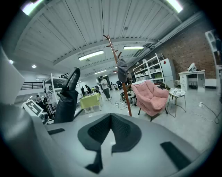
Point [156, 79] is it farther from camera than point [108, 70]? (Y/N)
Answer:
N
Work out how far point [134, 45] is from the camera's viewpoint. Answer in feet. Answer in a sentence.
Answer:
From the viewpoint of this photo, point [134, 45] is 7.2 feet away.
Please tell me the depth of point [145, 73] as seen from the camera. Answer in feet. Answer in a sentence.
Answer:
Point [145, 73] is at a depth of 10.4 feet.
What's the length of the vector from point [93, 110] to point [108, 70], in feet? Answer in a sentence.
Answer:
The distance from point [93, 110] to point [108, 70] is 11.4 feet.
